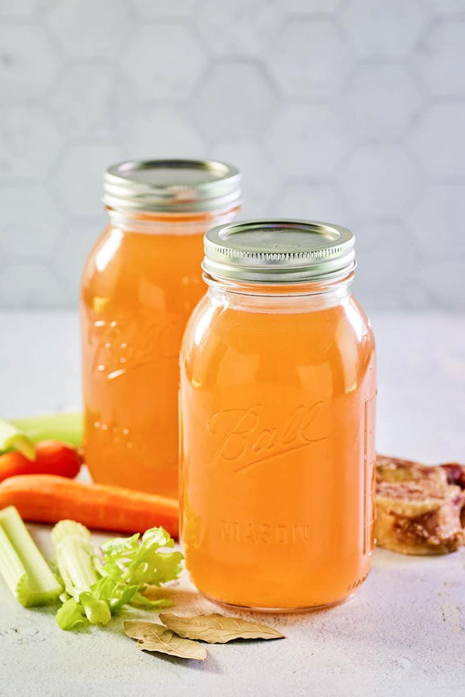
camera depth of the embossed ball logo @ (263, 436):
958 mm
distance from camera to the glass jar neck @ (280, 295):
949 mm
estimated 3D distance, the glass jar neck @ (280, 295) to the embossed ball logo @ (263, 436):
83 mm
camera depth of the bay leaf @ (217, 628):
975 mm
